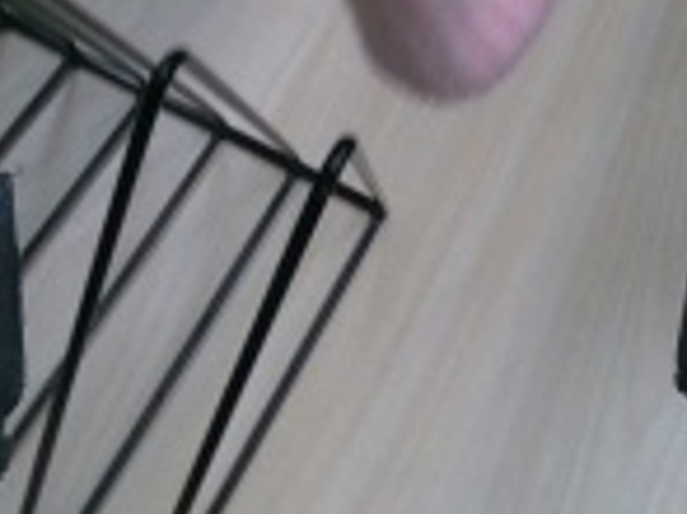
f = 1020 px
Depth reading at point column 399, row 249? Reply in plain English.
Close to 14.0 inches.
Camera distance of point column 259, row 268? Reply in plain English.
About 13.6 inches from the camera.
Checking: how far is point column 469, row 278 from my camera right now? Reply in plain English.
It's roughly 14.0 inches from the lens.
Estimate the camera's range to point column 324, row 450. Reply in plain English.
Point column 324, row 450 sits about 12.7 inches away.
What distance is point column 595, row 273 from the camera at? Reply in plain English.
Estimated at 14.4 inches.
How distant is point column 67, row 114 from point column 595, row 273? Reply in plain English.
7.7 inches
